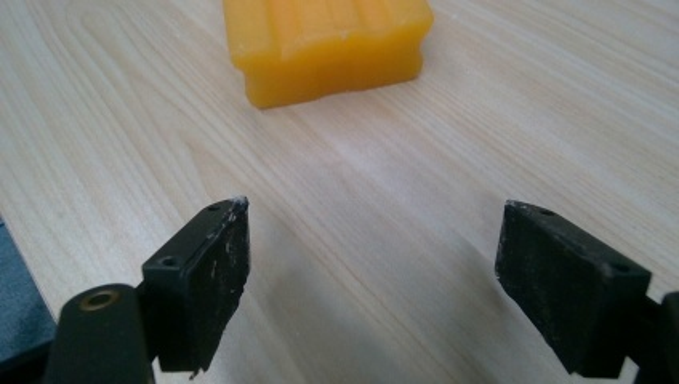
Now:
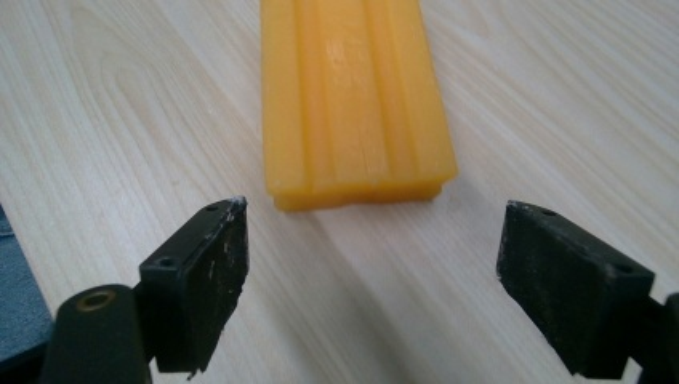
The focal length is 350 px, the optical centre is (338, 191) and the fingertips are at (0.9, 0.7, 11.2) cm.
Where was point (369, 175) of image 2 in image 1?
[336, 24]
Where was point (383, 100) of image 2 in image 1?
out of view
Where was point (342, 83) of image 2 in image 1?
out of view
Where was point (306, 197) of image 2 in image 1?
[276, 69]
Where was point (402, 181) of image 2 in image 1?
[375, 34]
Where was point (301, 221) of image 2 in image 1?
[279, 116]
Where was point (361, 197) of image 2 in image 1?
[337, 74]
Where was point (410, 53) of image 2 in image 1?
out of view
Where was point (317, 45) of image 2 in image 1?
out of view
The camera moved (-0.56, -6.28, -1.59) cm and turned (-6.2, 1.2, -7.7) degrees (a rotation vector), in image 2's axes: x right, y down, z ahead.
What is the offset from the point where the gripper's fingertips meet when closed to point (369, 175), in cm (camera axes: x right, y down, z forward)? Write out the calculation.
Same point in image 1: (336, 24)
Lens distortion: small
With the camera's turn undone = (336, 24) rotated by (6.2, -1.2, 7.7) degrees = (355, -24)
Shift in y = -24 - 175 = -199 px
Pixels from centre = -24 - 191 = -215 px
Depth = (focal length × move down - pixels from centre × move ahead) / shift = (350 × (-6.28) - (-215) × (-1.59)) / (-199) = (-2198 - 341.85) / (-199) = -2539.85 / (-199) = 12.8 cm
Right of the camera = (x - centre x) × depth / focal length = (369 - 338) × 12.8 / 350 = 1.1 cm
Down from the camera = (y - centre y) × depth / focal length = (175 - 191) × 12.8 / 350 = -0.6 cm
Offset = (right, down, depth) - fingertips = (1.1, -0.6, 12.8) - (0.9, 0.7, 11.2) = (0.2, -1.3, 1.6) cm
Between the fingers? no
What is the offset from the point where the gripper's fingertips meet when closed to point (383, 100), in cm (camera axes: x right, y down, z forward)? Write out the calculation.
Same point in image 1: out of view, so can't triangulate
Estimated depth ≈ 14.3 cm
Right of the camera = (x - centre x) × depth / focal length = (383 - 338) × 14.3 / 350 = 1.8 cm
Down from the camera = (y - centre y) × depth / focal length = (100 - 191) × 14.3 / 350 = -3.7 cm
Offset = (right, down, depth) - fingertips = (1.8, -3.7, 14.3) - (0.9, 0.7, 11.2) = (0.9, -4.4, 3.1) cm
Between the fingers? no
